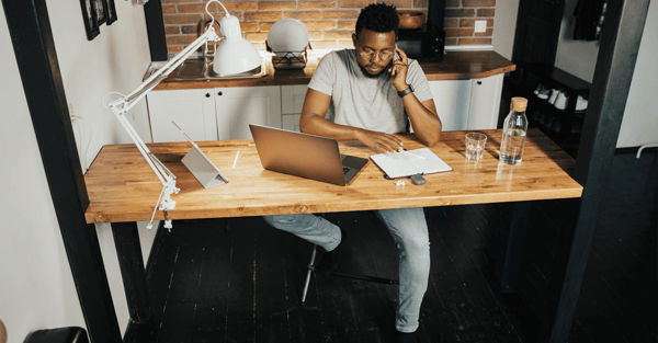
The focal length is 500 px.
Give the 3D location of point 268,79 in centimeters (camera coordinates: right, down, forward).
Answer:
(-37, -55, 302)

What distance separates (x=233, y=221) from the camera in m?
3.01

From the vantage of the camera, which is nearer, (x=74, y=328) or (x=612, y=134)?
(x=74, y=328)

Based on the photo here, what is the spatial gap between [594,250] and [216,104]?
2313mm

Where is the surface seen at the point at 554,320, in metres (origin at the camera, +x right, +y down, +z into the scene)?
(0.88, 0.58, 1.97)

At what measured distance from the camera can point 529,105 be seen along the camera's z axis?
15.3ft

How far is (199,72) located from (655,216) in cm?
292

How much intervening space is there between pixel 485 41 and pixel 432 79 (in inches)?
32.0

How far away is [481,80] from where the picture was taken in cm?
319

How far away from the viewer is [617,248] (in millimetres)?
2742

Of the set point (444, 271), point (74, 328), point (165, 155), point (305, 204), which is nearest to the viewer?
point (74, 328)

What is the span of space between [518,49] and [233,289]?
14.4ft

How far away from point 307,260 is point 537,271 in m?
1.19

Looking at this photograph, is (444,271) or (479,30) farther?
(479,30)

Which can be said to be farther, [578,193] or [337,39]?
[337,39]

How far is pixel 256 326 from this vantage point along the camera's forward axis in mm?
2215

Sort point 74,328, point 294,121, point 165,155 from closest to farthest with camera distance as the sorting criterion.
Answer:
1. point 74,328
2. point 165,155
3. point 294,121

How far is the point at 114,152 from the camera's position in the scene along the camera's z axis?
1993 millimetres

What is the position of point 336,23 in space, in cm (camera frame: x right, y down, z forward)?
(5, -102, 345)

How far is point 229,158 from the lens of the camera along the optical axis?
1.97 m

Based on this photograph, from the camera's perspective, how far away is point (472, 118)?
3311mm

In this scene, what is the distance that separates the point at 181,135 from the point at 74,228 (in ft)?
5.26

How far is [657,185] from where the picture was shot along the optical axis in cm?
339
